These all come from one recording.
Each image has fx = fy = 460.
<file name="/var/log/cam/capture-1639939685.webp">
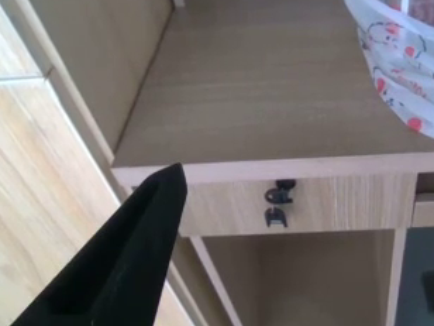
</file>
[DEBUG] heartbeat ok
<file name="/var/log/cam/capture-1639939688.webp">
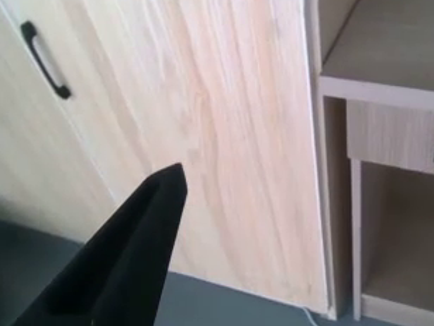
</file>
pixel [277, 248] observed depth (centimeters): 81
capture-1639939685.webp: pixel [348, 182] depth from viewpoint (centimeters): 47
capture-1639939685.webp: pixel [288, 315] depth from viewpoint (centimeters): 89
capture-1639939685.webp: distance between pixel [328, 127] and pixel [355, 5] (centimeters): 13
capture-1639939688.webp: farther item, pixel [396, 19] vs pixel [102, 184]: pixel [102, 184]
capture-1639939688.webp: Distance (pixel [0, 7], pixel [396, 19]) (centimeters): 51
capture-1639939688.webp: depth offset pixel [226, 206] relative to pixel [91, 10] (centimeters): 17
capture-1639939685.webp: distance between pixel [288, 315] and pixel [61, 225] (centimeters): 51
